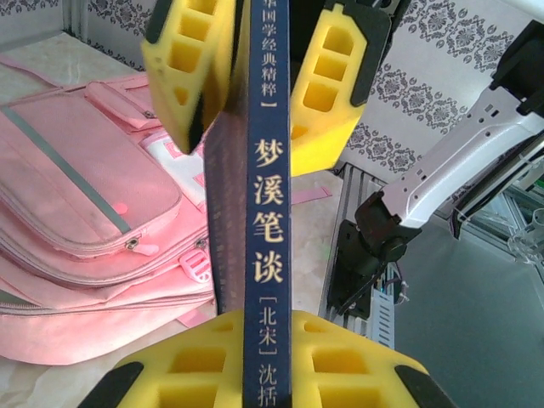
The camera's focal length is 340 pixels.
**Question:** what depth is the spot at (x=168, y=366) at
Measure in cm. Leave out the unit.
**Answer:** 6.7

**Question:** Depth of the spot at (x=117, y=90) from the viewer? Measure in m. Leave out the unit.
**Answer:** 0.468

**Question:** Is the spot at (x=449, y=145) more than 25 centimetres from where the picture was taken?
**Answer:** Yes.

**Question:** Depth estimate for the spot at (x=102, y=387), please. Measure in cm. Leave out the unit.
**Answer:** 5.6

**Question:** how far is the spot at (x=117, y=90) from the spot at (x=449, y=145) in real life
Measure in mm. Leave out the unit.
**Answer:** 450

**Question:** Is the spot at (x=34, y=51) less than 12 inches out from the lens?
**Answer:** No.

